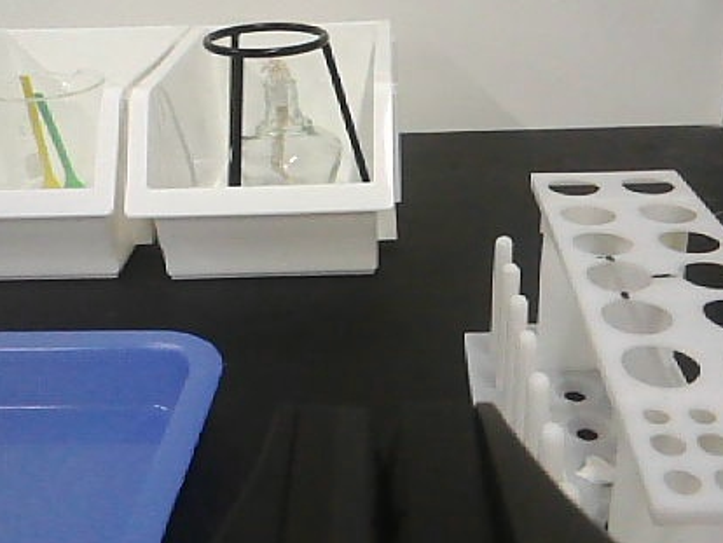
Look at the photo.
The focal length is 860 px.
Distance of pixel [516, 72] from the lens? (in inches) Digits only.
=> 29.5
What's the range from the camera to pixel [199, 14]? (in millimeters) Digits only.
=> 737
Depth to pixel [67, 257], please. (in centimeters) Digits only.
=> 53.8
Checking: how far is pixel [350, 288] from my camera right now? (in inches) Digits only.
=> 20.6
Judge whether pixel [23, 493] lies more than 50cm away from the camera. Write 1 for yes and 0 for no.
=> 0
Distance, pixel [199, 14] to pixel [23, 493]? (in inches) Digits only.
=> 18.8
